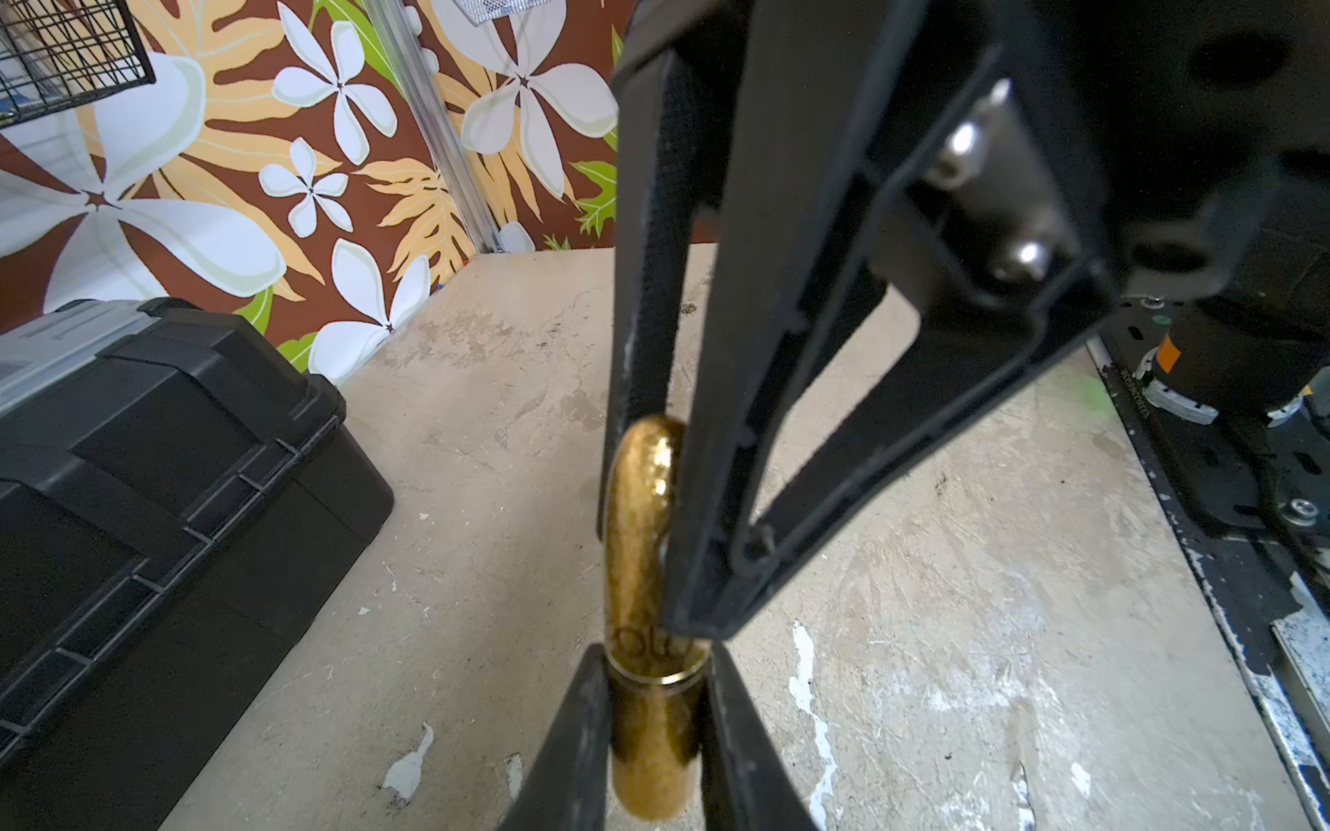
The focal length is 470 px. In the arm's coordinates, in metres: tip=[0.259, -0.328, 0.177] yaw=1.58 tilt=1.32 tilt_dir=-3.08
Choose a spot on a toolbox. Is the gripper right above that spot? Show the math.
Toolbox: at (196, 500)
Going straight down, the gripper lands at: (661, 671)
Error right in the image ≈ -0.264 m
Error up in the image ≈ 0.118 m
Image right, in the arm's axes = (cos(yaw), sin(yaw)) = (cos(1.58), sin(1.58)) = (-0.009, 1.000)
Image up, in the arm's axes = (-sin(yaw), cos(yaw)) = (-1.000, -0.009)
Move = error right * image right + error up * image up = -0.264 * (-0.009, 1.000) + 0.118 * (-1.000, -0.009) = (-0.116, -0.265) m
Goal = tip + move = (0.259, -0.328) + (-0.116, -0.265) = (0.143, -0.593) m
Length of the move = sqrt((-0.116)^2 + (-0.265)^2) = 0.289 m
Lined up (within 0.02 m)? 0.289 >= 0.02, so no
